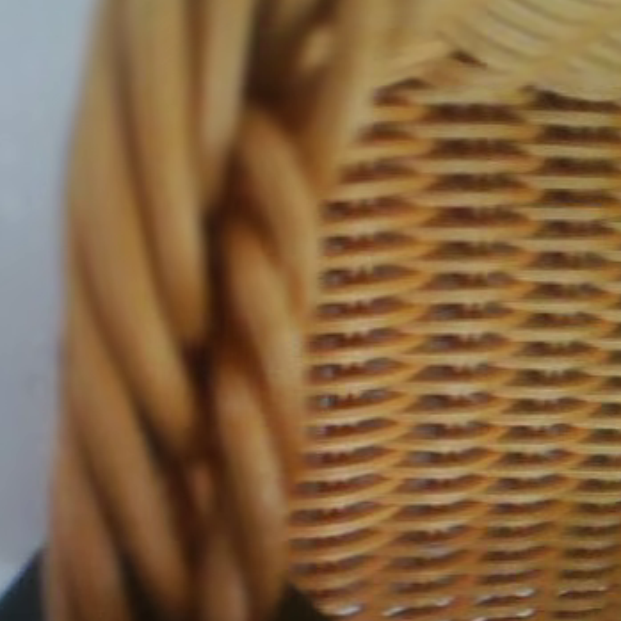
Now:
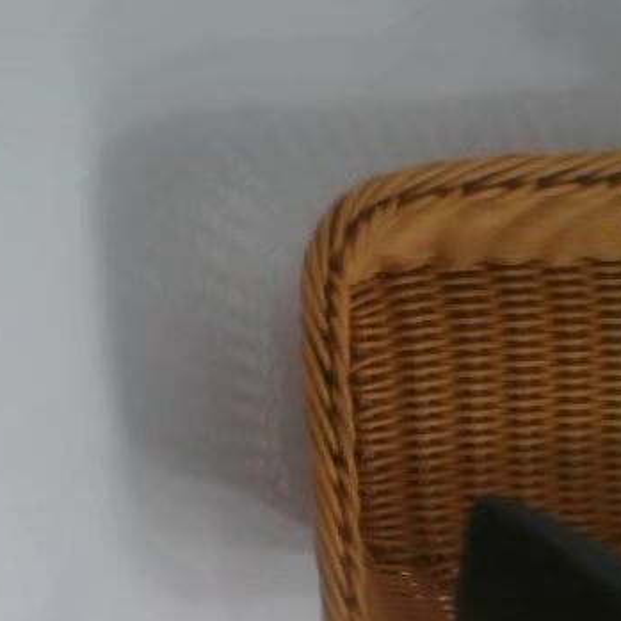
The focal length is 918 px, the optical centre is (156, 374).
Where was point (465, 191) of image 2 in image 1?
out of view
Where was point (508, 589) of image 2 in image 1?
on the gripper
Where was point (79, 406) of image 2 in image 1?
out of view
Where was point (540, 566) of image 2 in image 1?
on the gripper
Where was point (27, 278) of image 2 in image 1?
out of view
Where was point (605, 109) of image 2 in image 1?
out of view
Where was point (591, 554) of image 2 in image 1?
on the gripper
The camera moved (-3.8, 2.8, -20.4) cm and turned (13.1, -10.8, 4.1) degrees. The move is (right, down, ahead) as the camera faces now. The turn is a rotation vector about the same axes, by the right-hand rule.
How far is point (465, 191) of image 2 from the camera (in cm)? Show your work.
Same point in image 1: out of view, so can't triangulate
Depth ≈ 28.9 cm
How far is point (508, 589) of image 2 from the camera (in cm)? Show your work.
Same point in image 1: it moves with the camera, so can't triangulate
Depth ≈ 11.1 cm
